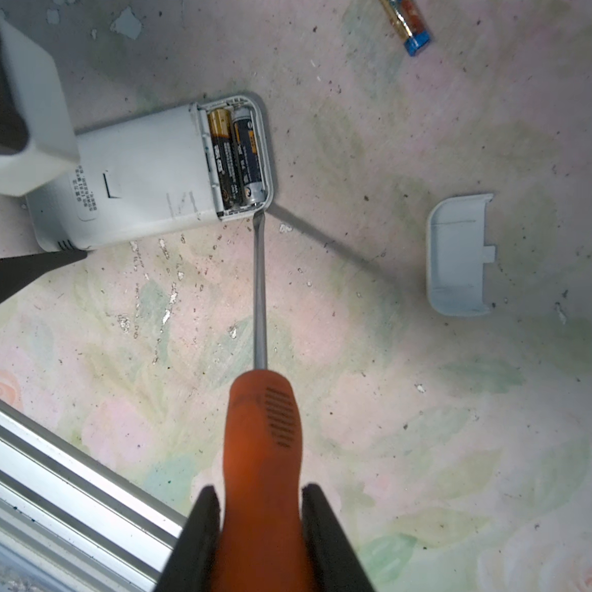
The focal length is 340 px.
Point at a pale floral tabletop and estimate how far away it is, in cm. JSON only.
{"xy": [500, 409], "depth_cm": 19.4}
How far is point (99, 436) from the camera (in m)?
0.227
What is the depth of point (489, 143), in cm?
17.1
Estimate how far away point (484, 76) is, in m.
0.167
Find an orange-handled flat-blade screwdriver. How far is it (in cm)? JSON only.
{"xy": [258, 426], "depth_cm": 8.8}
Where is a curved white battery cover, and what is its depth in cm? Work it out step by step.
Pixel: (457, 254)
Opposite edges: (426, 254), (495, 254)
Span in the image = 495 − 426 = 69 px
Physical span ≈ 3.5 cm
Depth = focal length × physical span / span in the image = 340 × 3.5 / 69 = 17.2 cm
